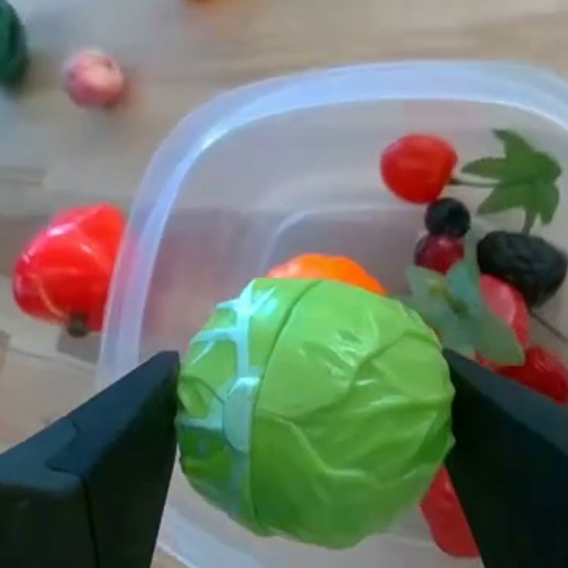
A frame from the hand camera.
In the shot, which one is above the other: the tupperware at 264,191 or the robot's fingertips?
the tupperware at 264,191
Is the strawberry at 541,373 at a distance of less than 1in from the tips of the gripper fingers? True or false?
false
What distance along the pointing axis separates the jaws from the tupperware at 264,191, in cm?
14cm
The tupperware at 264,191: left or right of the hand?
left
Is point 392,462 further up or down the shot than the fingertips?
down
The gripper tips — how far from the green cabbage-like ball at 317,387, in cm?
3cm
